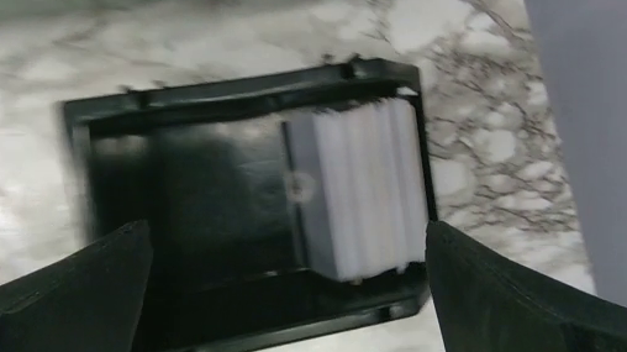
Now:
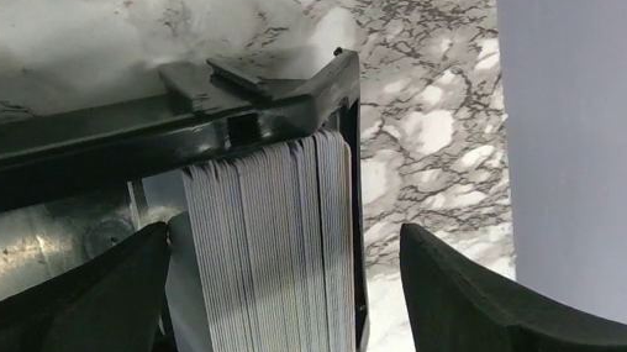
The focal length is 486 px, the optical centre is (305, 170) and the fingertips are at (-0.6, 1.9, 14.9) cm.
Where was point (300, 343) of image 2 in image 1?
[391, 246]
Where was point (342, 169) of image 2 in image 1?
[411, 125]
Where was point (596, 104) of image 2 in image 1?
out of view
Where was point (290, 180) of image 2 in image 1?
[377, 126]
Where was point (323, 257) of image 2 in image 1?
[404, 189]
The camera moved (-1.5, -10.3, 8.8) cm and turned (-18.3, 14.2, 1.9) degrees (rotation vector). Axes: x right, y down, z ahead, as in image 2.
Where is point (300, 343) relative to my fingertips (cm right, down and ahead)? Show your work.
In image 1: (391, 246)
Lens distortion: small
Without the rotation = (391, 246) rotated by (18.3, -14.2, -1.9) degrees = (268, 88)
Disparity in y = 88 − 343 = -255 px
Pixels from centre = 88 − 170 = -82 px
Depth = (focal length × move down − pixels from centre × move ahead) / disparity = (486 × (-10.3) − (-82) × 8.8) / (-255) = (-5005.8 − (-721.6)) / (-255) = -4284.2 / (-255) = 16.8 cm
Right of the camera = (x − centre x) × depth / focal length = (300 − 305) × 16.8 / 486 = -0.2 cm
Down from the camera = (y − centre y) × depth / focal length = (343 − 170) × 16.8 / 486 = 6.0 cm
From the fingertips = (right, down, depth) − fingertips = (-0.2, 6.0, 16.8) − (-0.6, 1.9, 14.9) = (0.4, 4.1, 1.9) cm
Is that point where the fingertips would close? no
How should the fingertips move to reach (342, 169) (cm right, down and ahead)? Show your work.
In image 1: (411, 125)
Lens distortion: small
Without the rotation = (411, 125) rotated by (18.3, -14.2, -1.9) degrees = (287, -42)
Disparity in y = -42 − 169 = -211 px
Pixels from centre = -42 − 170 = -212 px
Depth = (focal length × move down − pixels from centre × move ahead) / disparity = (486 × (-10.3) − (-212) × 8.8) / (-211) = (-5005.8 − (-1865.6)) / (-211) = -3140.2 / (-211) = 14.9 cm
Right of the camera = (x − centre x) × depth / focal length = (342 − 305) × 14.9 / 486 = 1.1 cm
Down from the camera = (y − centre y) × depth / focal length = (169 − 170) × 14.9 / 486 = 0.0 cm
From the fingertips = (right, down, depth) − fingertips = (1.1, 0.0, 14.9) − (-0.6, 1.9, 14.9) = (1.7, -1.9, 0.0) cm
Is that point where the fingertips would close? maybe
